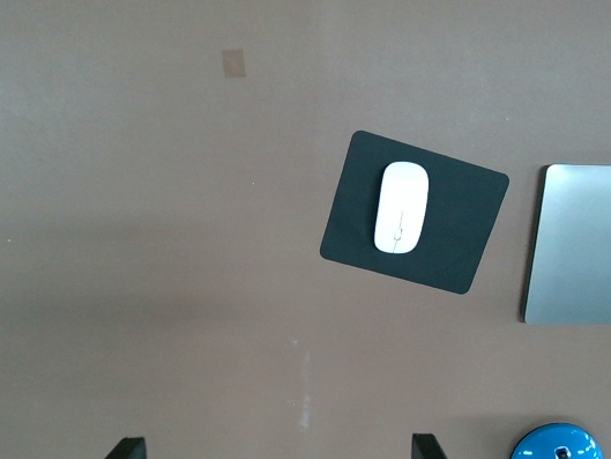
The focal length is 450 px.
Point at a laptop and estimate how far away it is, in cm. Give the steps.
Position in the image: (602, 268)
Edge pixels: (600, 165), (600, 323)
Size in pixels = 323 - 165 = 158 px
Real size: about 21.3 cm
Depth = focal length * real size / size in pixels = 450 * 21.3 / 158 = 60.7 cm
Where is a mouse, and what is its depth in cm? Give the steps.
Position in the image: (404, 185)
Edge pixels: (395, 254), (408, 162)
Size in pixels = sqrt((408 - 395)^2 + (254 - 162)^2) = 93 px
Real size: about 11.2 cm
Depth = focal length * real size / size in pixels = 450 * 11.2 / 93 = 54.2 cm
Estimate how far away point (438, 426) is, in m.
0.649
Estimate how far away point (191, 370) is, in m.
0.607
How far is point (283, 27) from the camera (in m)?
0.502
